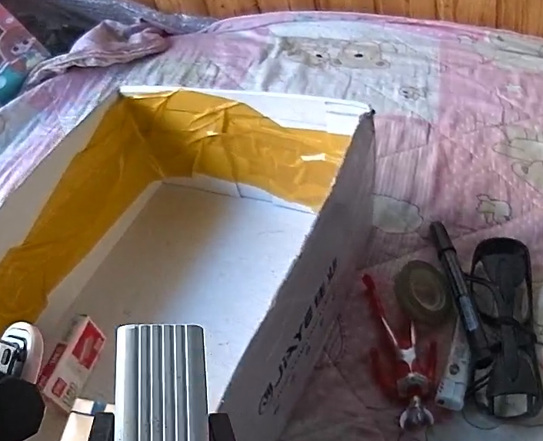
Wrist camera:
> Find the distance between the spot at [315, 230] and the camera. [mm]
244 millimeters from the camera.
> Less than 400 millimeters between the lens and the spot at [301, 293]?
yep
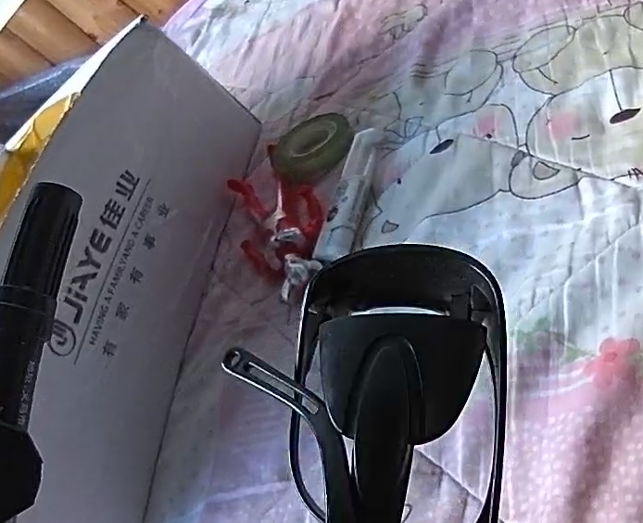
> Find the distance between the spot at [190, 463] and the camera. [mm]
261 millimeters from the camera.
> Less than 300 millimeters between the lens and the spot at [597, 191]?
yep
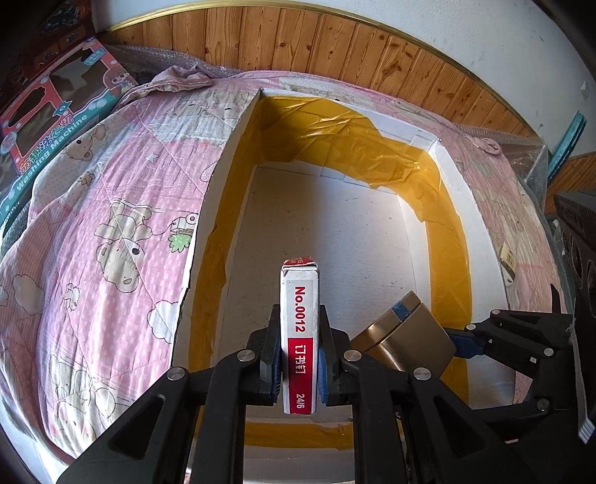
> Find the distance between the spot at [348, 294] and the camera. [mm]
238 millimeters from the camera.
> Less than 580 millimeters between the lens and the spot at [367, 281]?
yep
